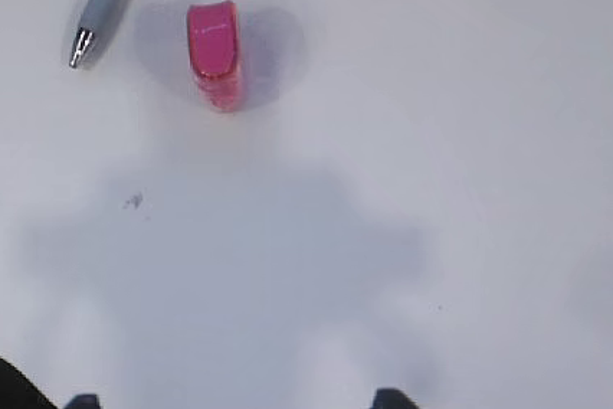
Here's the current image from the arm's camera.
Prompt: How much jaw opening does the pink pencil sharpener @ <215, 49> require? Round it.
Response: 2 centimeters.

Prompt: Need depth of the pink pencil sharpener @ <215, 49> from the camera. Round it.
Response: 26 centimeters.

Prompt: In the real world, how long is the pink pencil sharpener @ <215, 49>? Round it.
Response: 4 centimeters.

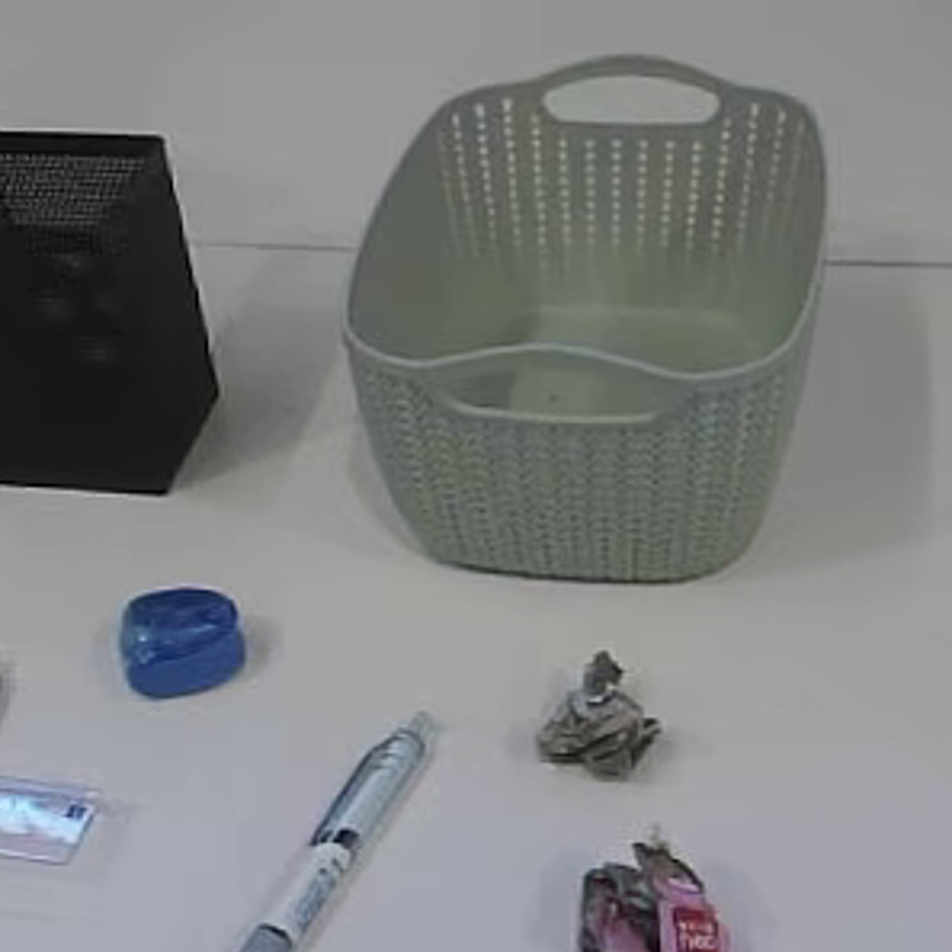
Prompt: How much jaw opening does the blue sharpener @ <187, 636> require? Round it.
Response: 4 centimeters.

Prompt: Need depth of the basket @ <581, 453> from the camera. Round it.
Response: 50 centimeters.

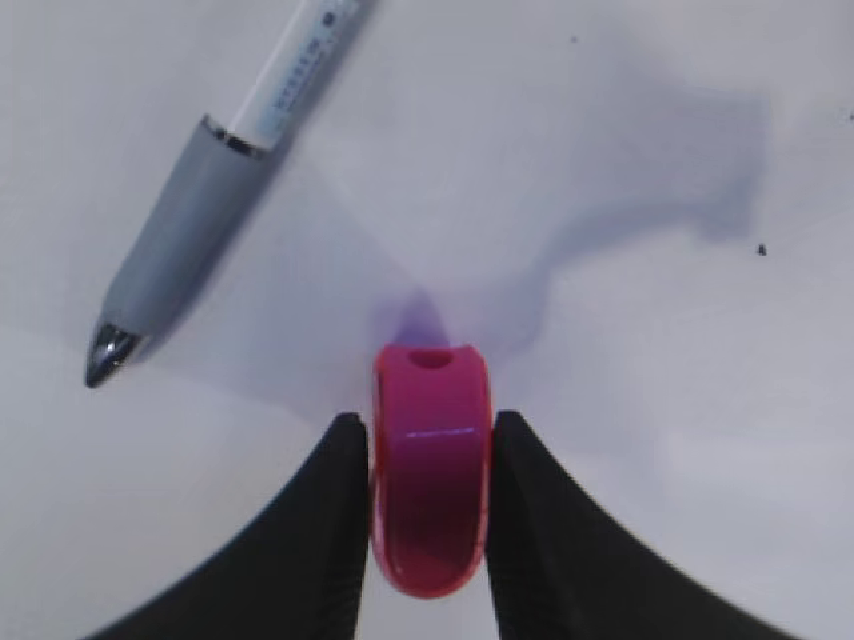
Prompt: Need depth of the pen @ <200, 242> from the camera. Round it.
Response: 11 centimeters.

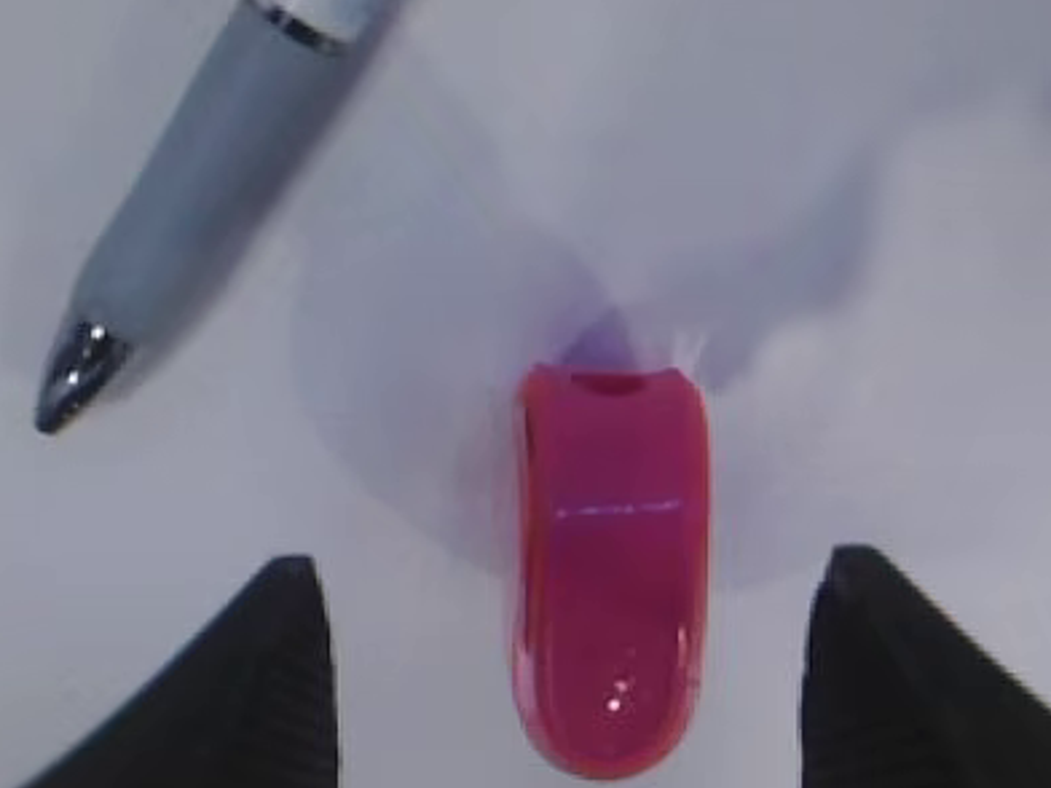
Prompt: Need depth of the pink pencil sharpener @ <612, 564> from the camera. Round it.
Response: 13 centimeters.

